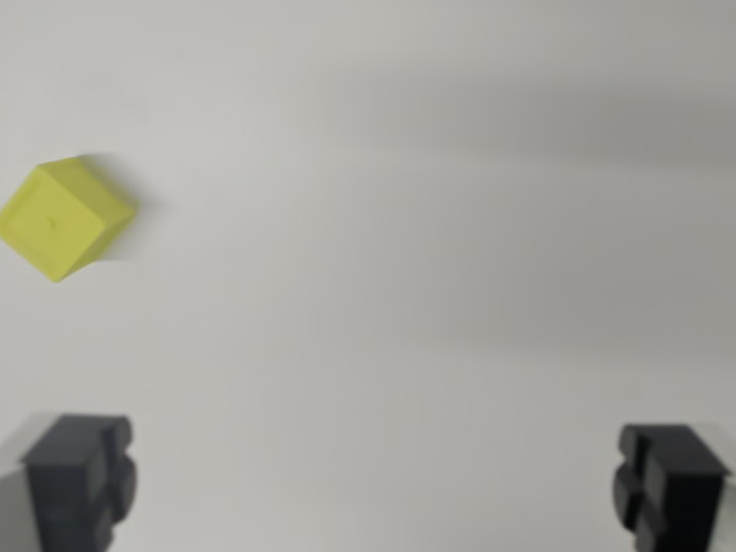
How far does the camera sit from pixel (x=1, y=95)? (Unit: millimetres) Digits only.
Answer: 418
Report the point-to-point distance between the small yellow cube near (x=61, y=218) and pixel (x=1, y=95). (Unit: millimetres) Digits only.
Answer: 105
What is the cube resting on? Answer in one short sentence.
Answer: The cube is resting on a plain, light grey surface.
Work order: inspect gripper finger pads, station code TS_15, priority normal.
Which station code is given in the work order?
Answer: TS_15
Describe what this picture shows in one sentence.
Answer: A yellow cube sits on a plain grey surface near the left edge, with two dark gripper fingers showing in the lower corners.
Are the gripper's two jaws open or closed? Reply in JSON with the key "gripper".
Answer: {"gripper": "open"}
